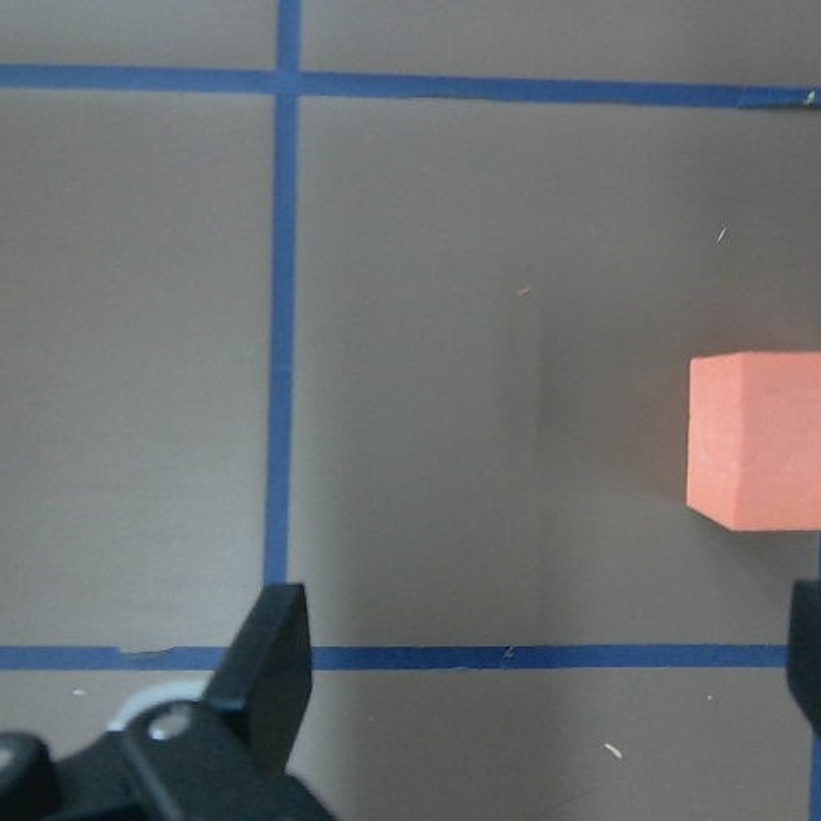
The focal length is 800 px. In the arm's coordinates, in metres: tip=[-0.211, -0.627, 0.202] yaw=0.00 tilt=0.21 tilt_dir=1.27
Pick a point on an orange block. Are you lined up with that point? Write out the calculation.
Orange block: pixel (789, 428)
Going straight down, the gripper lands at: (499, 496)
Error right in the image ~ 0.103 m
Error up in the image ~ 0.030 m
Image right, in the arm's axes = (cos(yaw), sin(yaw)) = (cos(0.00), sin(0.00)) = (1.000, 0.000)
Image up, in the arm's axes = (-sin(yaw), cos(yaw)) = (0.000, 1.000)
Move = error right * image right + error up * image up = 0.103 * (1.000, 0.000) + 0.030 * (0.000, 1.000) = (0.103, 0.030) m
New position = tip + move = (-0.211, -0.627) + (0.103, 0.030) = (-0.108, -0.597) m
Length of the move = sqrt(0.103**2 + 0.030**2) = 0.107 m
Lined up (within 0.02 m)? 0.107 >= 0.02, so no
